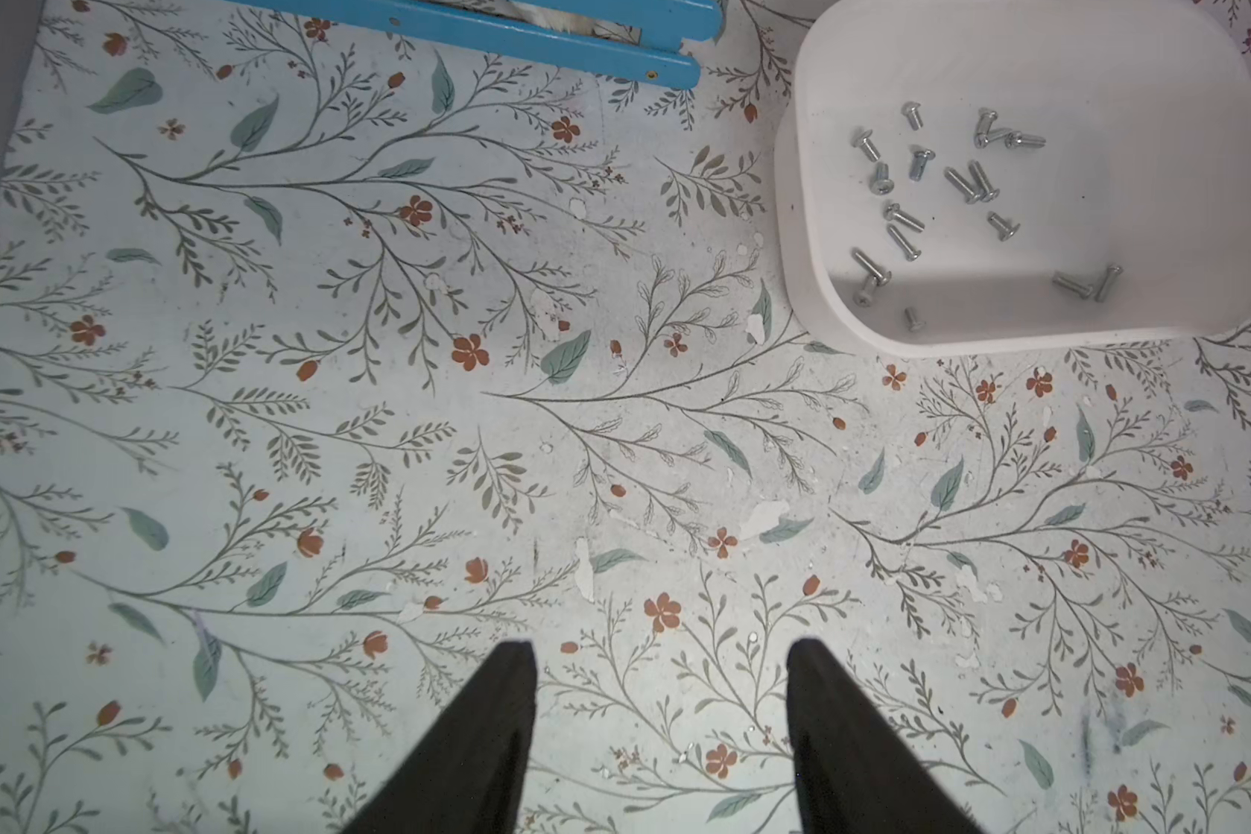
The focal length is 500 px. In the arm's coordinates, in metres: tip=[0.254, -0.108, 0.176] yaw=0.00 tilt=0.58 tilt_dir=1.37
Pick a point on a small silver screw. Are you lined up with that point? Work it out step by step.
Small silver screw: at (894, 214)
Spot straight below the gripper: (632, 518)
Gap right in the image ≈ 0.152 m
Gap up in the image ≈ 0.160 m
Image right, in the arm's axes = (cos(yaw), sin(yaw)) = (cos(0.00), sin(0.00)) = (1.000, 0.000)
Image up, in the arm's axes = (-sin(yaw), cos(yaw)) = (0.000, 1.000)
Move = gap right × image right + gap up × image up = 0.152 × (1.000, 0.000) + 0.160 × (0.000, 1.000) = (0.152, 0.160) m
Goal = tip + move = (0.254, -0.108) + (0.152, 0.160) = (0.406, 0.052) m
Length of the move = √(0.152² + 0.160²) = 0.221 m
Lined up (within 0.02 m)? 0.221 ≥ 0.02, so no
